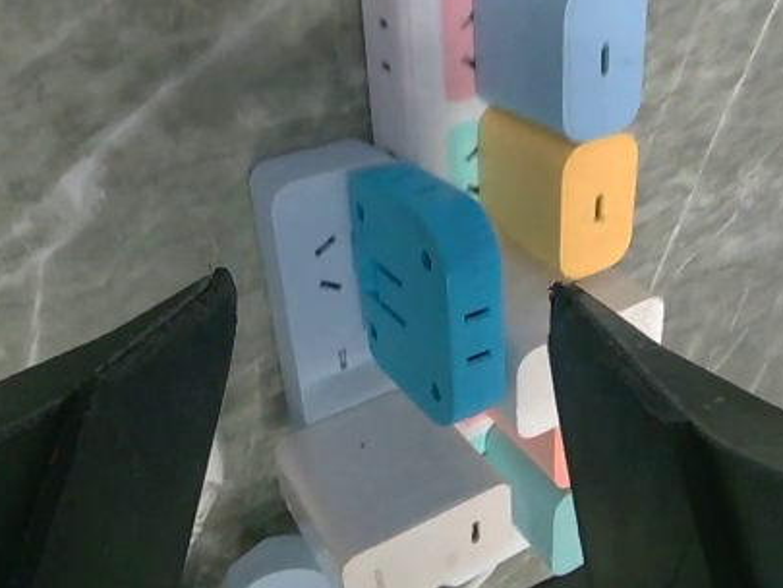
Operator: In a mirrored, selfie-style preview of this shot, which way from the yellow plug at (559, 196) is the socket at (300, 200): left or right?
Options: left | right
Robot: right
Operator: Moving a pointer rightward across the image, is the yellow plug at (559, 196) reached after the white plug at (399, 509)?
Options: yes | no
Robot: yes
